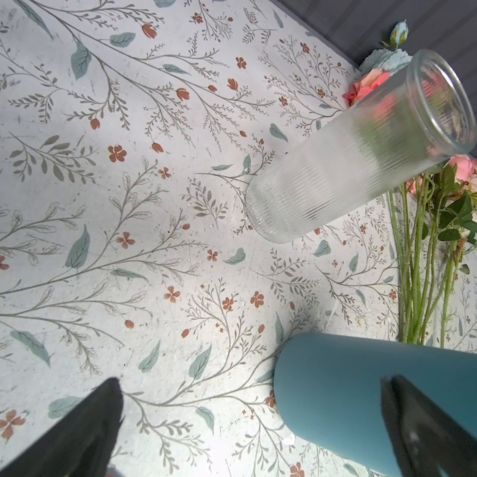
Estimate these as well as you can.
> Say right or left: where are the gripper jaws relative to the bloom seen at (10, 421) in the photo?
right
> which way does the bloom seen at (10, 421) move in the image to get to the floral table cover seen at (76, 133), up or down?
up
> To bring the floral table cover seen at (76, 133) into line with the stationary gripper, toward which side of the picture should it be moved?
right
